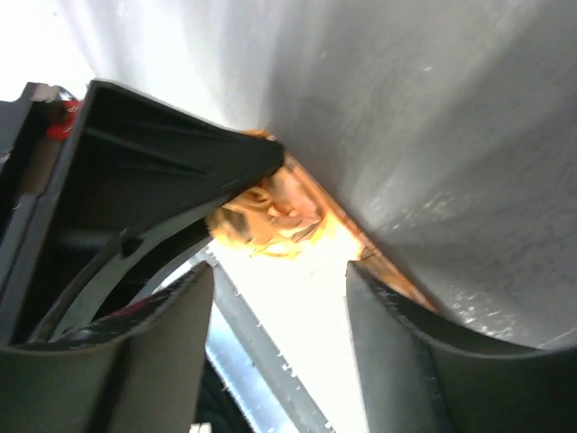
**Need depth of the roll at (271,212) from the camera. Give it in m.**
0.154 metres

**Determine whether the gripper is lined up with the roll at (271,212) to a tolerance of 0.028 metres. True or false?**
true

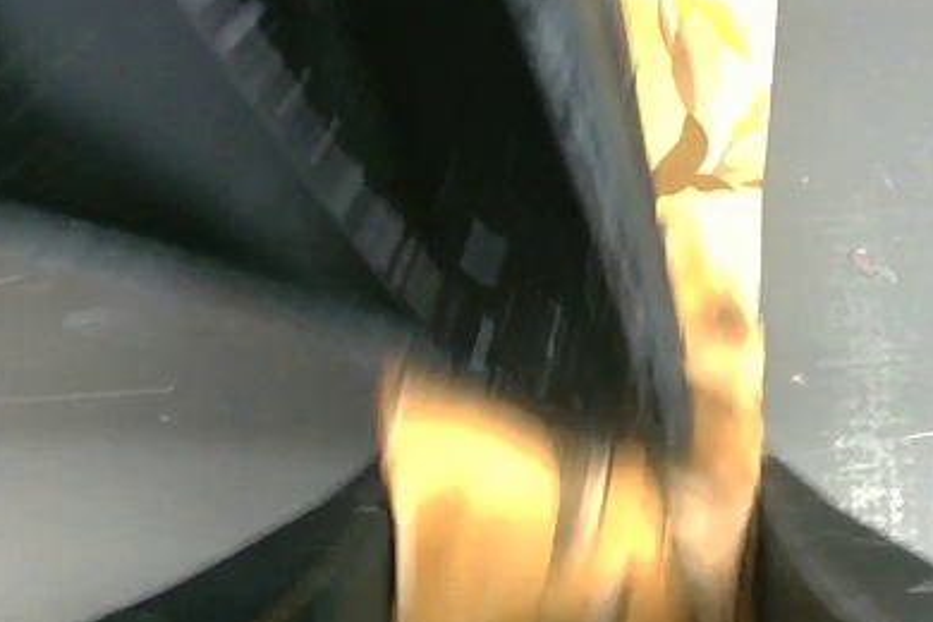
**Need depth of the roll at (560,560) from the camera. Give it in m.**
0.107 metres

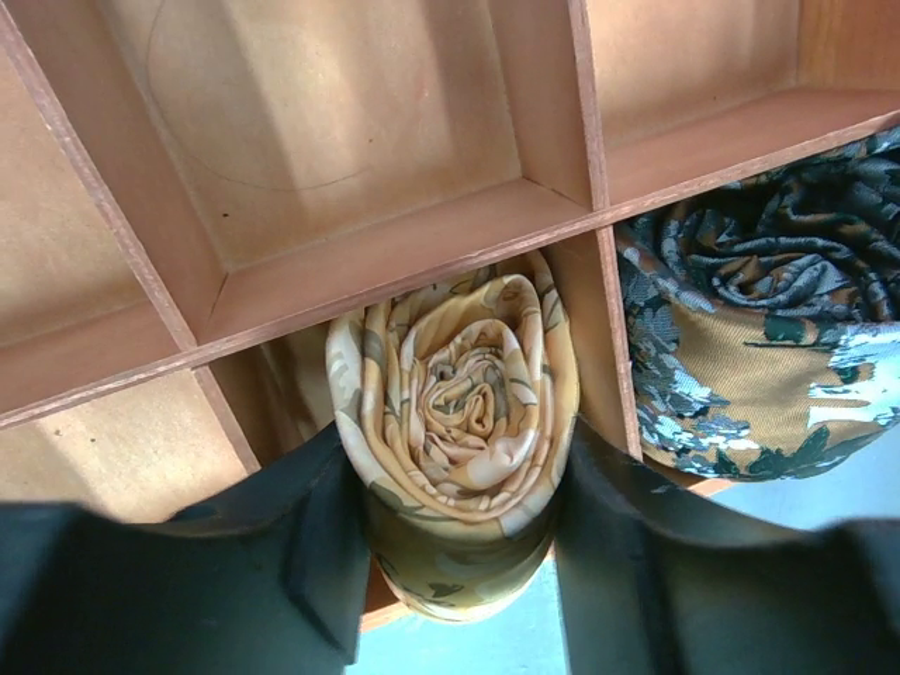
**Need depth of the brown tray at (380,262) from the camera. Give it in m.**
0.118 metres

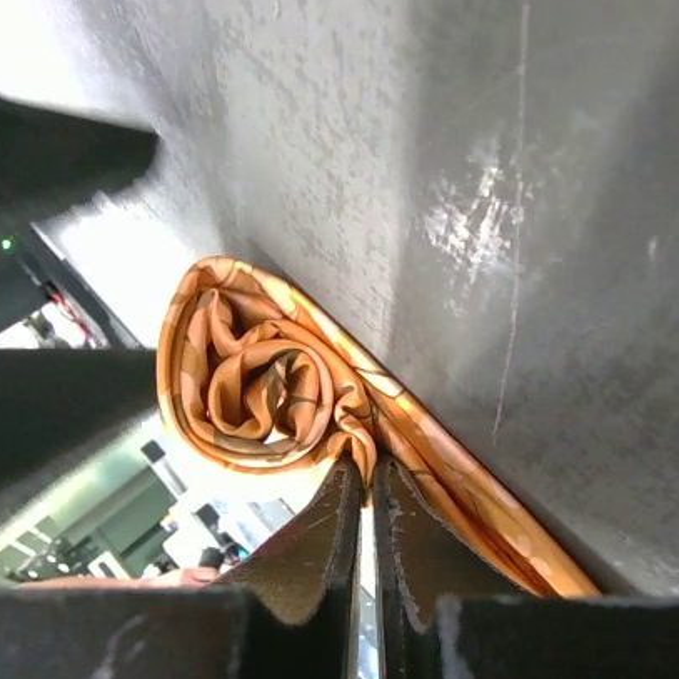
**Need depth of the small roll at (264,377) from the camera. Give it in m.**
0.139 metres

